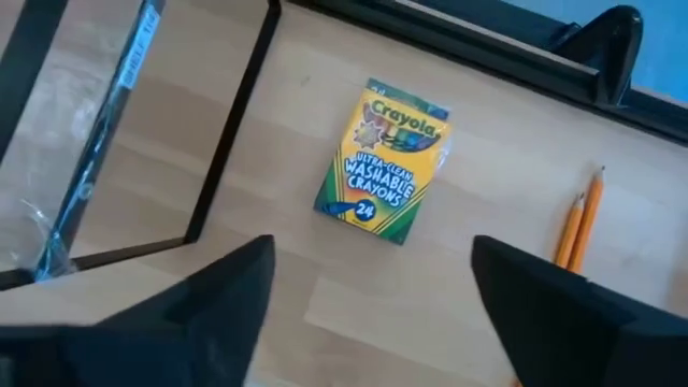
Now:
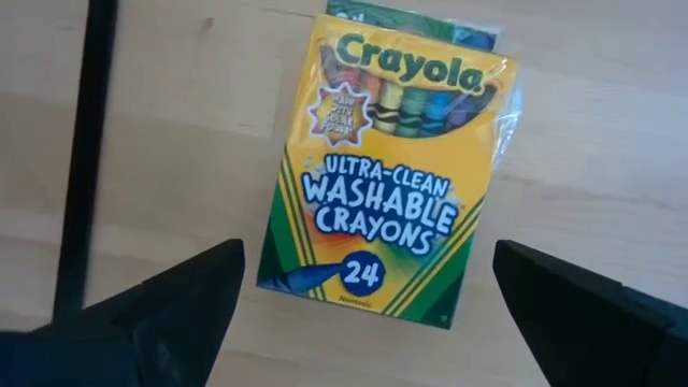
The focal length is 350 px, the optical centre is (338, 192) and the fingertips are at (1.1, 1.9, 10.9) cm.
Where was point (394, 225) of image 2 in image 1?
[384, 190]
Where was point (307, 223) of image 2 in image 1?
[344, 181]
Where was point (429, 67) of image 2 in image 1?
[411, 121]
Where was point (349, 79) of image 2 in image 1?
[375, 119]
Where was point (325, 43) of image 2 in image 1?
[366, 102]
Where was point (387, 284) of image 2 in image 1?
[376, 217]
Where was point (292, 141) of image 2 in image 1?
[344, 142]
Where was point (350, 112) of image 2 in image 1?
[373, 134]
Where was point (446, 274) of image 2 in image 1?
[404, 218]
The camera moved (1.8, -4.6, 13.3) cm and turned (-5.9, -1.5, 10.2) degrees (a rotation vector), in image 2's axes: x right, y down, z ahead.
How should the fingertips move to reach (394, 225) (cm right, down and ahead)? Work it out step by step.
Match in image 1: (384, 190)
Lens distortion: small
Without the rotation = (384, 190) rotated by (5.9, 1.5, -10.2) degrees = (389, 145)
Parallax in y = 145 - 225 = -80 px
Pixels from centre = 145 - 192 = -47 px
Depth = (focal length · move down - pixels from centre · move ahead) / parallax = (350 · (-4.6) - (-47) · 13.3) / (-80) = (-1610 - (-625.1)) / (-80) = -984.9 / (-80) = 12.3 cm
Right of the camera = (x - centre x) · depth / focal length = (394 - 338) · 12.3 / 350 = 2.0 cm
Down from the camera = (y - centre y) · depth / focal length = (225 - 192) · 12.3 / 350 = 1.2 cm
Offset = (right, down, depth) - fingertips = (2.0, 1.2, 12.3) - (1.1, 1.9, 10.9) = (0.9, -0.7, 1.4) cm
Is that point where the fingertips would close? no
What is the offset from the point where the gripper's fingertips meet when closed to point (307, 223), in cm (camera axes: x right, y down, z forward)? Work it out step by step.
Match in image 1: (344, 181)
Lens distortion: small
Without the rotation = (344, 181) rotated by (5.9, 1.5, -10.2) degrees = (348, 143)
Parallax in y = 143 - 223 = -80 px
Pixels from centre = 143 - 192 = -49 px
Depth = (focal length · move down - pixels from centre · move ahead) / parallax = (350 · (-4.6) - (-49) · 13.3) / (-80) = (-1610 - (-651.7)) / (-80) = -958.3 / (-80) = 12.0 cm
Right of the camera = (x - centre x) · depth / focal length = (307 - 338) · 12.0 / 350 = -1.1 cm
Down from the camera = (y - centre y) · depth / focal length = (223 - 192) · 12.0 / 350 = 1.1 cm
Offset = (right, down, depth) - fingertips = (-1.1, 1.1, 12.0) - (1.1, 1.9, 10.9) = (-2.2, -0.8, 1.1) cm
Is that point where the fingertips would close? maybe
